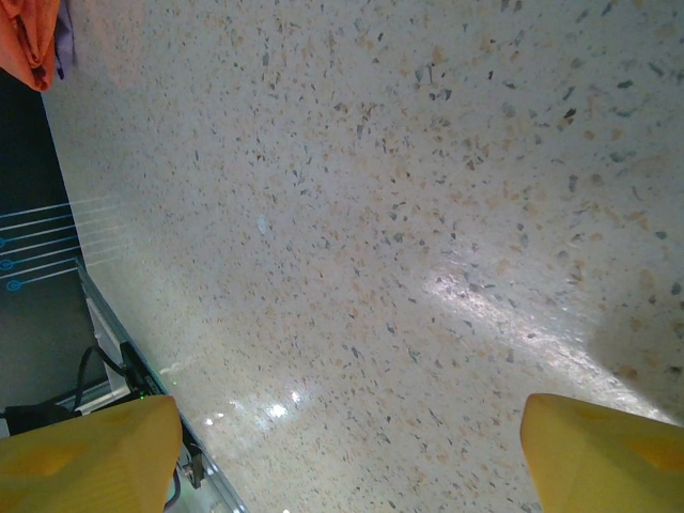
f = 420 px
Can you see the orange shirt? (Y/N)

Y

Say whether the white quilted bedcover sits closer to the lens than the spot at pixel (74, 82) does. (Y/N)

white quilted bedcover not found

